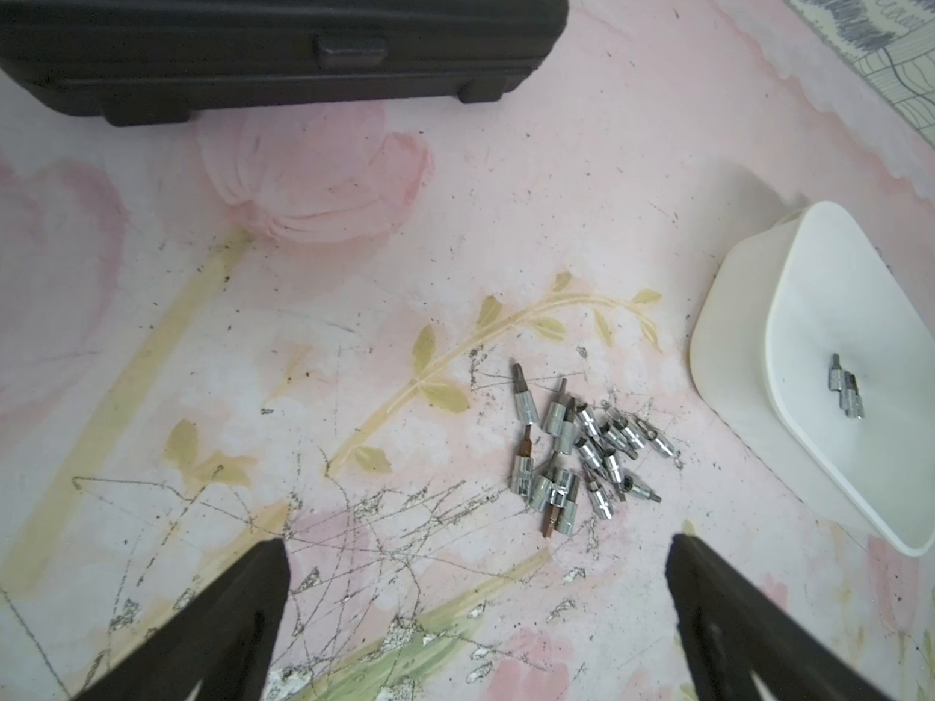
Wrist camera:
Q: Suppose you drive the end effector forward by 6 cm. Would you still come up short of the black tool case seen at (138, 52)? Answer in JSON.
A: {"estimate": true}
Q: If the gripper were to line up with the black tool case seen at (138, 52), would it shift left or right? Answer in JSON.
A: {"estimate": "left"}
Q: Which vertical way does the arm shift, in its camera's picture, to aim straight at the black tool case seen at (138, 52)? Answer in JSON.
A: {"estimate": "up"}
Q: What advance is still needed to bring the fingertips level with the white storage box seen at (807, 298) in cm? Answer in JSON.
A: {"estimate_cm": 26.7}
Q: How far is the white storage box seen at (807, 298) displaced sideways from the gripper fingers in cm? Answer in JSON. Positive means right.
A: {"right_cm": 28.9}
